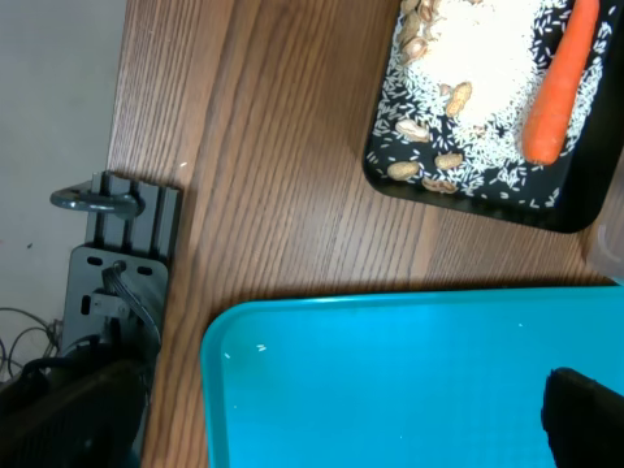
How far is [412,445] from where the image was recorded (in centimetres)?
38.9

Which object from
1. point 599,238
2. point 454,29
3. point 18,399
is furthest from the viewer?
point 599,238

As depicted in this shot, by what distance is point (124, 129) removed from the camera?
0.322 metres

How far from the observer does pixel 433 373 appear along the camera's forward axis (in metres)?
0.372

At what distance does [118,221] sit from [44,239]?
101.9cm

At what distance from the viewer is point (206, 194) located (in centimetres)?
33.4

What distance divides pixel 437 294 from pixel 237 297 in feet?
0.549

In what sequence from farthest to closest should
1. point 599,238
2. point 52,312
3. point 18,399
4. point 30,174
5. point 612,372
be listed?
point 52,312 > point 30,174 > point 612,372 > point 599,238 > point 18,399

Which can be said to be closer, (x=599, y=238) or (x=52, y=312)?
(x=599, y=238)

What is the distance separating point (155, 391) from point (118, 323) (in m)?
0.080

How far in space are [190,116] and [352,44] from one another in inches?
5.18

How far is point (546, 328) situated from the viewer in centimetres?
36.4

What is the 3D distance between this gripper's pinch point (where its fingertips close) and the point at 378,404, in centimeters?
31.3

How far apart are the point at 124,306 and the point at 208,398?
4.22 inches

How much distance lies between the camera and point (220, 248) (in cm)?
34.4

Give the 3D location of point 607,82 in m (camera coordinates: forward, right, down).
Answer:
(0.312, 0.233, -0.119)

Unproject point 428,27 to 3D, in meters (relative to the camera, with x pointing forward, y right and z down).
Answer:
(0.300, 0.085, -0.150)

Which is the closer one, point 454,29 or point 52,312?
point 454,29

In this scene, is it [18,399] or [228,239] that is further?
[228,239]

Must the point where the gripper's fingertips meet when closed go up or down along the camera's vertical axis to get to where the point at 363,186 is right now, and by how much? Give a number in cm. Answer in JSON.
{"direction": "up", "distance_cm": 7.2}

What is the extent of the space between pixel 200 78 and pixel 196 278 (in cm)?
15.4

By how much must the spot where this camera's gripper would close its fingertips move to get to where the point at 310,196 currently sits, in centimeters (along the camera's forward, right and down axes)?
(24.1, -0.8, -6.3)

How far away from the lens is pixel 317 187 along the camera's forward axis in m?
0.334

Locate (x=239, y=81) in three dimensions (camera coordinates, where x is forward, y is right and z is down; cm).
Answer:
(31.6, -5.2, -11.2)

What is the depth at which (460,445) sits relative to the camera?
39.1 cm

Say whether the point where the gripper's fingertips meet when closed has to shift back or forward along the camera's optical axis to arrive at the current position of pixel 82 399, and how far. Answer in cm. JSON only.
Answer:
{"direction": "back", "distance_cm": 1.8}

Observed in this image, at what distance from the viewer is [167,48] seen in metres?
0.310
